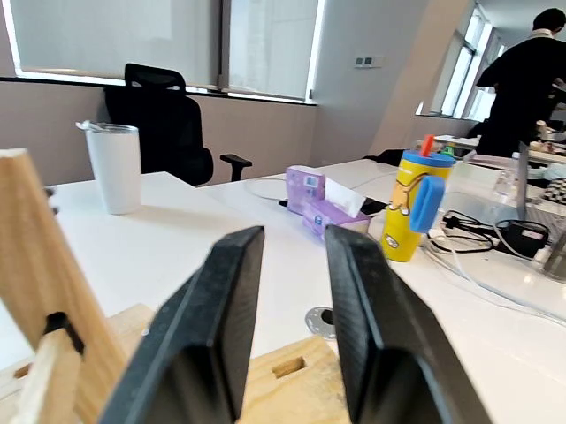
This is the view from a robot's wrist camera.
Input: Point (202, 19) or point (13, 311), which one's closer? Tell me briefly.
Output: Point (13, 311).
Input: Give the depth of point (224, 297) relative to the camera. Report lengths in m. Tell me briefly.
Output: It's 0.061 metres away.
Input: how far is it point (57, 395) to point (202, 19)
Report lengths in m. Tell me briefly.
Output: roughly 2.052 metres
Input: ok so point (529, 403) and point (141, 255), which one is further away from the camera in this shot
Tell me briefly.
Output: The farther one is point (141, 255).
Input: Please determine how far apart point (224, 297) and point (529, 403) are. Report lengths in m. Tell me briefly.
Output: About 0.394 metres, straight-line.
